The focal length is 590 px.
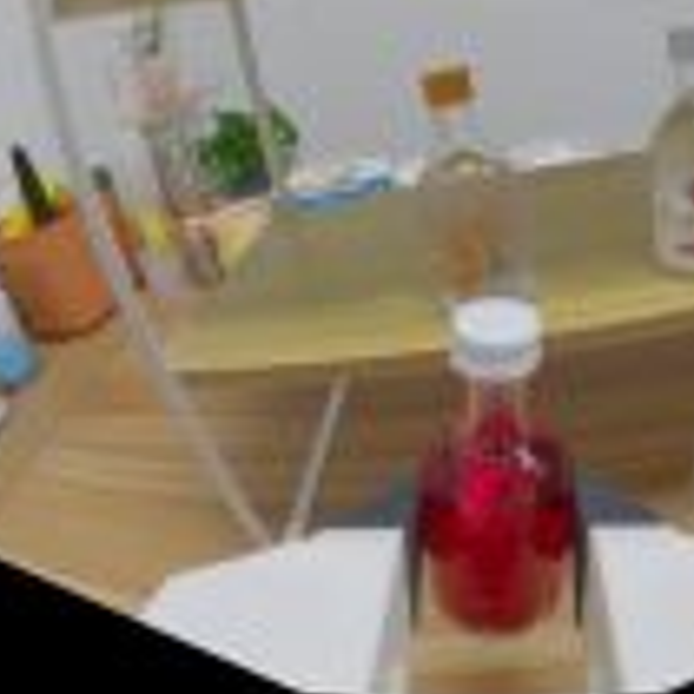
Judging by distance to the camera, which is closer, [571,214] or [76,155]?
[76,155]

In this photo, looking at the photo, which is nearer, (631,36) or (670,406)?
(670,406)

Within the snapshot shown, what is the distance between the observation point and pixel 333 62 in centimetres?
184.6

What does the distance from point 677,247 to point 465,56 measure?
71.54 inches

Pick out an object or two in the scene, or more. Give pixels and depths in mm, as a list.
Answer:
- orange pot (56,267): 652 mm
- yellow label (161,241): 736 mm
- orange cap (446,89): 185 mm

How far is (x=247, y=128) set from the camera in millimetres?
1354

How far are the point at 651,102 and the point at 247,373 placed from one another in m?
1.967

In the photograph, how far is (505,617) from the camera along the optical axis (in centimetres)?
12.9

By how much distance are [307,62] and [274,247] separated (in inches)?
69.93

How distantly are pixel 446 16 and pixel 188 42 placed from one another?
2.842ft

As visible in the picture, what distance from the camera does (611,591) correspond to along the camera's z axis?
0.075 metres

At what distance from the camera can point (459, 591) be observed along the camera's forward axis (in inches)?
5.01

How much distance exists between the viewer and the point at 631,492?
12.22 inches

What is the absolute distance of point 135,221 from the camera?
2.377ft

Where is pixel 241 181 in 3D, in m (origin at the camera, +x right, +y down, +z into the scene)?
(-0.268, -0.386, 1.359)

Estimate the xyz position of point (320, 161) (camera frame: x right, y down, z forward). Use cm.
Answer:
(-11.1, -67.3, 206.5)

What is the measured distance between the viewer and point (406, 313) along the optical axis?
0.247 m
